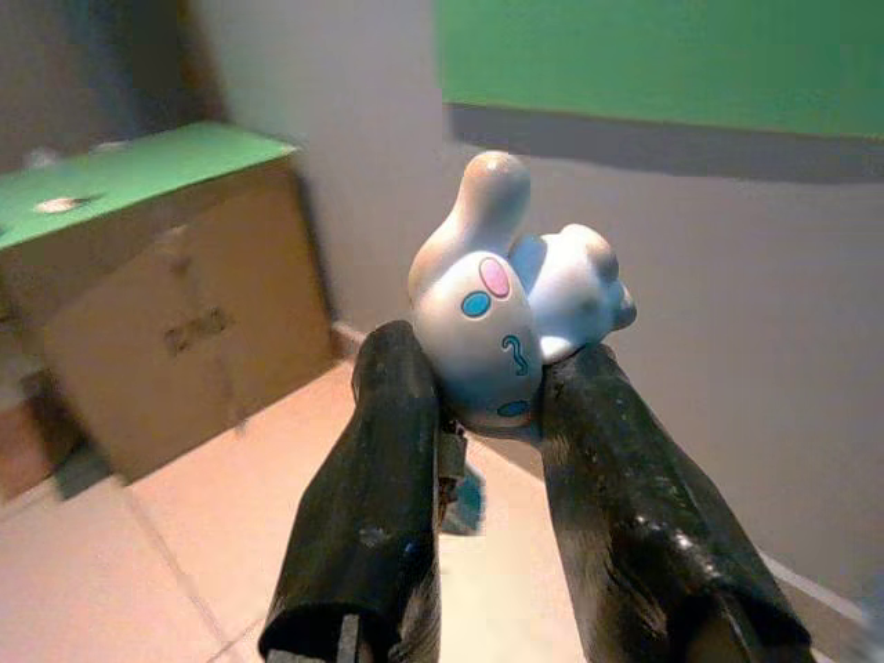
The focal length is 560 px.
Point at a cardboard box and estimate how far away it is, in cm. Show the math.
Pixel: (170, 307)
Edges: (47, 363), (302, 218)
Size in the image = √((302 - 47)² + (363 - 218)²) = 293 px
Physical size ≈ 47.2 cm
Depth = focal length · physical size / size in the image = 560 · 47.2 / 293 = 90.2 cm
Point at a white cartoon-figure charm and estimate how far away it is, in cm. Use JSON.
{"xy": [502, 311], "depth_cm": 8.3}
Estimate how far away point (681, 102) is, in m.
0.511
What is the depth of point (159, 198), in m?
0.871
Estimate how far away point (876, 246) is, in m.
0.470
